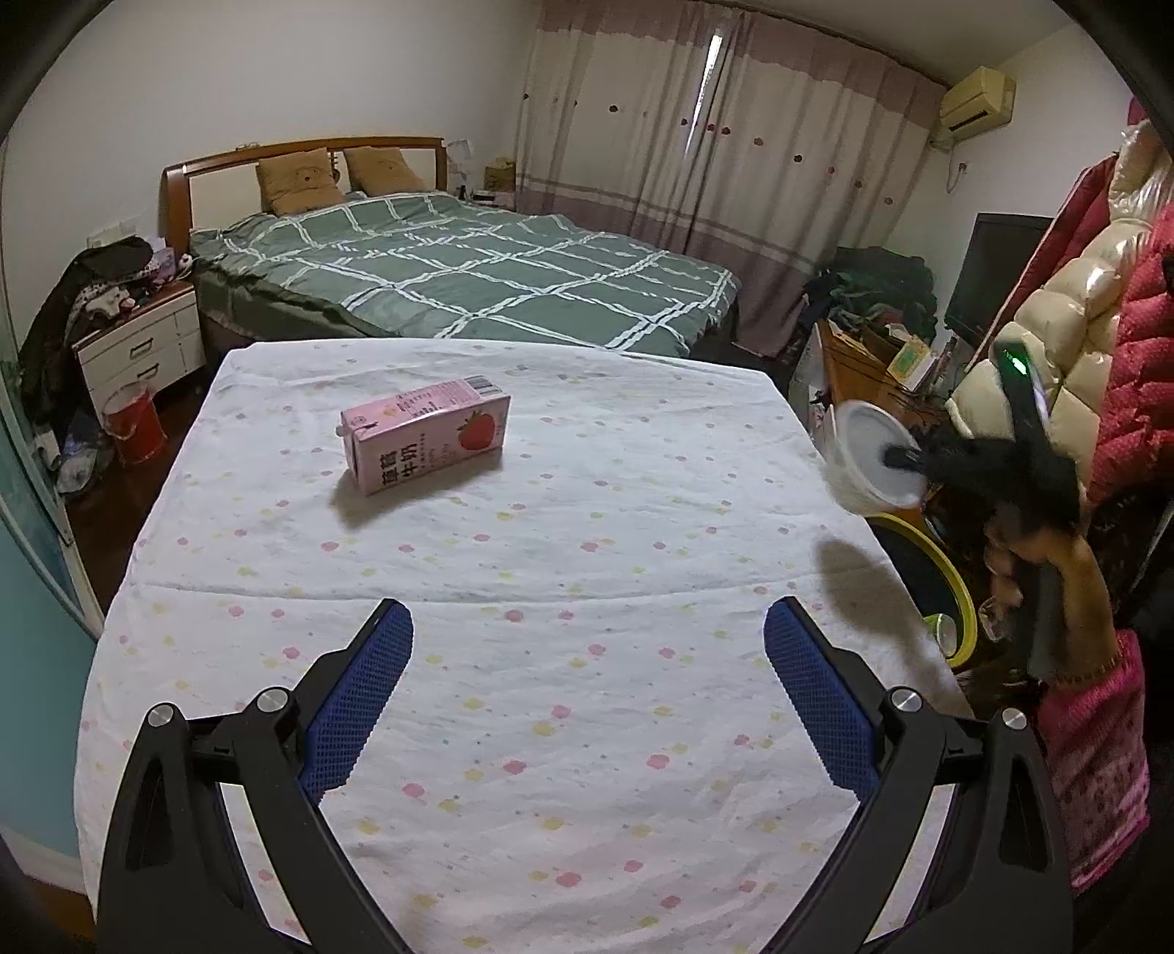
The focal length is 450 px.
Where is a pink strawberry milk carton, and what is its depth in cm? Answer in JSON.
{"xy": [427, 435], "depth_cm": 29.2}
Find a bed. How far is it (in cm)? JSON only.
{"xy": [469, 272], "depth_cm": 126.4}
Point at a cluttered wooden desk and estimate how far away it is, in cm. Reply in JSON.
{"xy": [874, 366], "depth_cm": 150.8}
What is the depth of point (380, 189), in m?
1.895
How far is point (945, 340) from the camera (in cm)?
148.6
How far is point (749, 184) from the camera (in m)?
2.305
